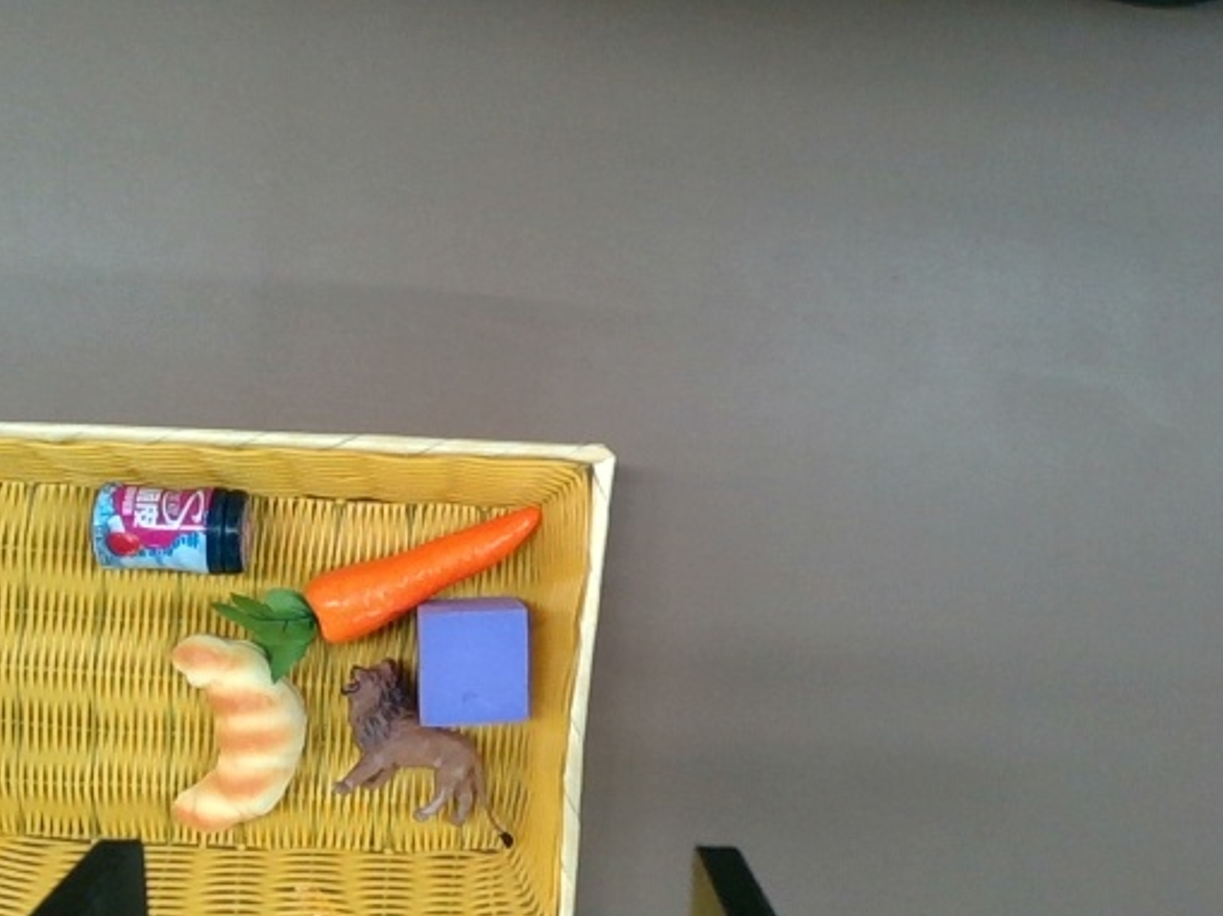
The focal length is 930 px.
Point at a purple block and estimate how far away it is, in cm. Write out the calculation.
Position in the image: (471, 675)
Edges: (473, 600), (473, 722)
Apparent size = 722 − 600 = 122 px
Physical size ≈ 6.7 cm
Depth = focal length × physical size / apparent size = 930 × 6.7 / 122 = 51.1 cm
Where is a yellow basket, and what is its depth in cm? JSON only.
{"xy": [34, 730], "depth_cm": 55.0}
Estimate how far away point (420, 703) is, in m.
0.502
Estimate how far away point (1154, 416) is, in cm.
57.6
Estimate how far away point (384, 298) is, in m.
0.538
